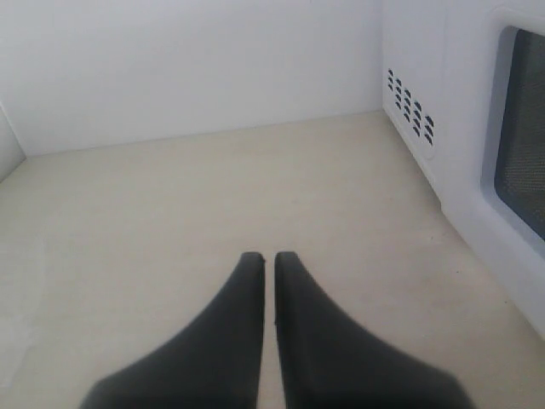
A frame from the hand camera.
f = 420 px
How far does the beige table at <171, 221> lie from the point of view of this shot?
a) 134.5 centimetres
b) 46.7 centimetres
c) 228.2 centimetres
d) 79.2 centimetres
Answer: b) 46.7 centimetres
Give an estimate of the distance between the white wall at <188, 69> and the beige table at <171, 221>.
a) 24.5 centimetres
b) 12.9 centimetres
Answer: a) 24.5 centimetres
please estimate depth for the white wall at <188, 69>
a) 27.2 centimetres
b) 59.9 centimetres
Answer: b) 59.9 centimetres
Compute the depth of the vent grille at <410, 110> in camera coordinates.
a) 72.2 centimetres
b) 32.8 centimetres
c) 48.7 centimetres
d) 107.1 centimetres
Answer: c) 48.7 centimetres
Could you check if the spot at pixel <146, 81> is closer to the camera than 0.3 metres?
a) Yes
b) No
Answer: b) No
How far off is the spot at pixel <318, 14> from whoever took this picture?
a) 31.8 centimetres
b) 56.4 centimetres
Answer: b) 56.4 centimetres
